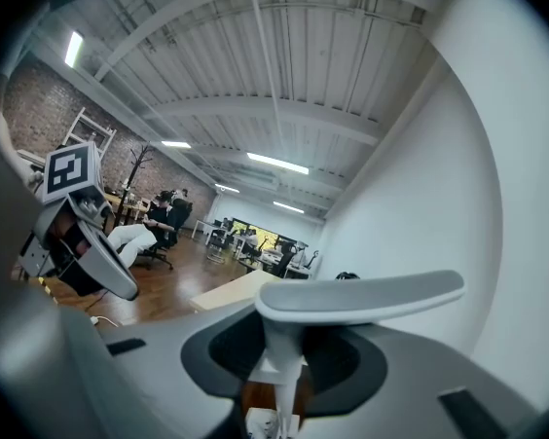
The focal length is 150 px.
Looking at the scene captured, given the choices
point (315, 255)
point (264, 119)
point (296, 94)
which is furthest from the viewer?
point (315, 255)

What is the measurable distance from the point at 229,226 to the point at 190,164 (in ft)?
8.985

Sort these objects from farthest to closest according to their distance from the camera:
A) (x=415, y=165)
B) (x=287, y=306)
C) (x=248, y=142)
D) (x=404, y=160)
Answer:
(x=248, y=142) > (x=404, y=160) > (x=415, y=165) > (x=287, y=306)

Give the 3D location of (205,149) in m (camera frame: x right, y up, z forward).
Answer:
(-2.152, 2.187, 4.199)

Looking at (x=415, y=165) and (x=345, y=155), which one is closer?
(x=415, y=165)

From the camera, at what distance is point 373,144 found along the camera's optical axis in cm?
164.9

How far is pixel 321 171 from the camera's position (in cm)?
349.1

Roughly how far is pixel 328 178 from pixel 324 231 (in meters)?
1.644

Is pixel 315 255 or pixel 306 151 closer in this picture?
pixel 306 151

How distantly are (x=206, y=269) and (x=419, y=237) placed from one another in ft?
11.315

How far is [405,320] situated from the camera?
499 mm

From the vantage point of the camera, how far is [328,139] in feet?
7.826

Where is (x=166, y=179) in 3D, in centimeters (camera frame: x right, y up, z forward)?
(-389.5, 146.2, 467.0)

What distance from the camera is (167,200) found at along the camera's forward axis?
80.60 inches

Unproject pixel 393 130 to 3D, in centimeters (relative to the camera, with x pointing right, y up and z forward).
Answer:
(129.3, 100.6, 119.9)

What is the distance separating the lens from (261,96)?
1.941 metres

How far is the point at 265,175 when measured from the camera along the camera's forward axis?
469.7cm

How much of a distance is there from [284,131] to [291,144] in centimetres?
37.8

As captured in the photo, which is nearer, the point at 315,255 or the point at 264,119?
the point at 264,119

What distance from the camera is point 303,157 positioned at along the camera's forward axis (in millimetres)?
3249

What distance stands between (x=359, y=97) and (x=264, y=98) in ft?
4.481

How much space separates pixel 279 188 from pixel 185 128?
134.65 inches

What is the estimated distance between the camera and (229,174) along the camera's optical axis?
16.293 ft
